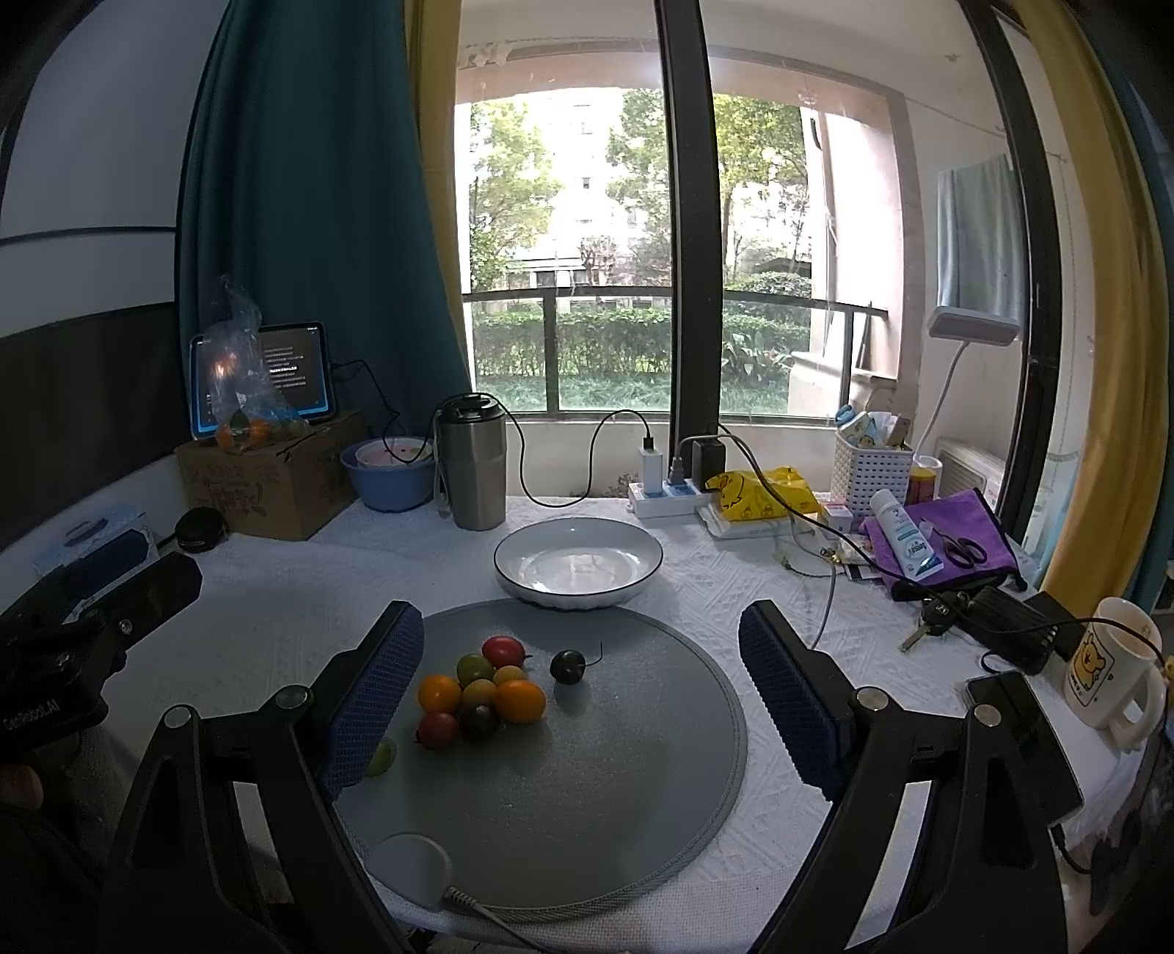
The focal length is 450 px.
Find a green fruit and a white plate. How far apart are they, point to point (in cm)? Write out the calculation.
Green fruit: at (475, 667), depth: about 31.2 cm
White plate: at (572, 561), depth: about 50.3 cm
Gap in the image plane: about 8.6 cm
Depth gap = 50.3 - 31.2 = 19.1 cm
Total distance = sqrt(gap in the image plane^2 + depth gap^2) = sqrt(8.6^2 + 19.1^2) = 20.9 cm
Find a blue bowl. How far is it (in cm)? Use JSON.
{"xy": [401, 488], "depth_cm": 60.3}
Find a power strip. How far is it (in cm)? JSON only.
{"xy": [682, 498], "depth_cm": 61.3}
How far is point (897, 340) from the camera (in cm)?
175.7
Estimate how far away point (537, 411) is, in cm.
224.0
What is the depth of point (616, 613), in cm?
41.5
